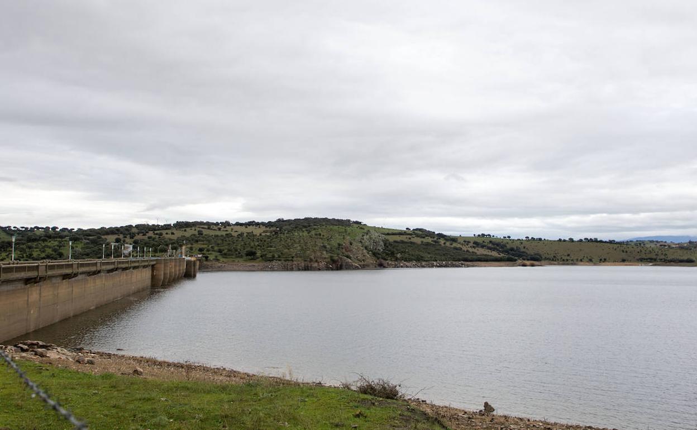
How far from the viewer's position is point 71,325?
133ft

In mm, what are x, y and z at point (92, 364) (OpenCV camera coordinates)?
(-11231, 6553, 21844)

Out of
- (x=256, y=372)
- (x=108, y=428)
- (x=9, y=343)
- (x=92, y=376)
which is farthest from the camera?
(x=9, y=343)

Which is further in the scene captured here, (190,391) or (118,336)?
(118,336)

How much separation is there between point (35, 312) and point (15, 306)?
3764mm

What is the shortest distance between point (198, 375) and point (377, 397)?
9367mm

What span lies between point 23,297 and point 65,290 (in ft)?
30.9

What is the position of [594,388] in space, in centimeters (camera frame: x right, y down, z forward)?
(1160, 820, 2348)

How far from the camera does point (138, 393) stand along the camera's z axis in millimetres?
14859

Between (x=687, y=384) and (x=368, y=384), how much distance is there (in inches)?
683

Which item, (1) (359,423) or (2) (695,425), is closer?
(1) (359,423)

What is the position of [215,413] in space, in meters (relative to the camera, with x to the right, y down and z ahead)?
(-3.42, 5.12, 12.84)

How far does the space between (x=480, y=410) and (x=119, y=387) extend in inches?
511

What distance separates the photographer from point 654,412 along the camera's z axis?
2003 cm

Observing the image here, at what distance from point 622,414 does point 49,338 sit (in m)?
34.1

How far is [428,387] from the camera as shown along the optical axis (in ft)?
76.5

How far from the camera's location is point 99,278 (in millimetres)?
54750

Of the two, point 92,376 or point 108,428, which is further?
point 92,376

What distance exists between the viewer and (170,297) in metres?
71.1

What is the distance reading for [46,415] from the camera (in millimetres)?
12148

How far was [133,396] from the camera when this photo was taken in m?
14.5

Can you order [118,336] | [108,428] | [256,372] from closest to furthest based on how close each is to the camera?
[108,428] < [256,372] < [118,336]

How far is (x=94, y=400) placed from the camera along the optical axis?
547 inches
